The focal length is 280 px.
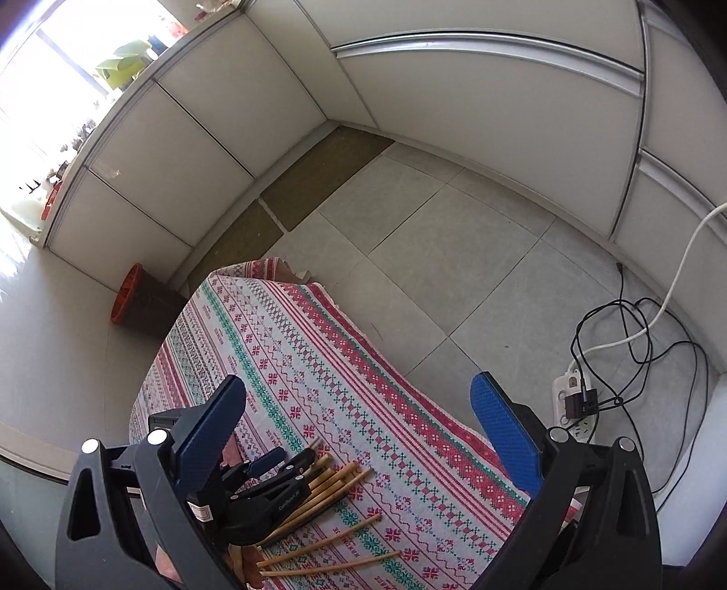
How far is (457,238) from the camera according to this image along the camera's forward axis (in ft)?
1.96

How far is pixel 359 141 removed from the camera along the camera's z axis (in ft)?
3.16

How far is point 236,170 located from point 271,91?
353 mm

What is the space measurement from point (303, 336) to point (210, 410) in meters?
0.26

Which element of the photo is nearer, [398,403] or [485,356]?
[398,403]

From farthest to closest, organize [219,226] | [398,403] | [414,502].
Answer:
[219,226], [398,403], [414,502]

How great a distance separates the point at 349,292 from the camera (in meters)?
0.67

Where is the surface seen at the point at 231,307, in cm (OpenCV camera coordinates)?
(-21.5, 1.3, 43.9)

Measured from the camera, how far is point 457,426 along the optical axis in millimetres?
242

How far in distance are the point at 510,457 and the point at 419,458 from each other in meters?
0.17

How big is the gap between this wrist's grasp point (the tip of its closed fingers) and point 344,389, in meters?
0.16

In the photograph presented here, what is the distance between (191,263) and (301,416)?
111.3 cm

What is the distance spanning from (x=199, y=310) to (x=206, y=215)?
73.9 centimetres

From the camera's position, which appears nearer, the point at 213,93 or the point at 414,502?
the point at 414,502

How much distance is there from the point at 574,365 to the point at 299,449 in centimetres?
45.5

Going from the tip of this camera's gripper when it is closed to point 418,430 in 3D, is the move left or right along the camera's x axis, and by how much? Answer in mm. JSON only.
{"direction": "right", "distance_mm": 53}

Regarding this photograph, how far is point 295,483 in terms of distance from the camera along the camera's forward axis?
0.18 meters

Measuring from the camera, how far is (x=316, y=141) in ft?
3.54

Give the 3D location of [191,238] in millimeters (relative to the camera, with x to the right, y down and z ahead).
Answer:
(-717, -264, 1030)

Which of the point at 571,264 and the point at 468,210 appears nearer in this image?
the point at 571,264

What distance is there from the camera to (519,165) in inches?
17.11

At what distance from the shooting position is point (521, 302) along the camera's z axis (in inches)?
18.60

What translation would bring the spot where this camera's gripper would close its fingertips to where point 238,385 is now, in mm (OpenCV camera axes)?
(-49, -2, -28)

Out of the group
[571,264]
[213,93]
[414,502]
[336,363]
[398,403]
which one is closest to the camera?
[414,502]

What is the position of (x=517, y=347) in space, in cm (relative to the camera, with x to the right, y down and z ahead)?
(28.9, 8.7, 44.6)

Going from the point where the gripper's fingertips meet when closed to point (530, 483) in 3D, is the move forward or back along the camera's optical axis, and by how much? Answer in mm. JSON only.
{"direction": "back", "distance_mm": 73}

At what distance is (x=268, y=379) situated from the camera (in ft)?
1.09
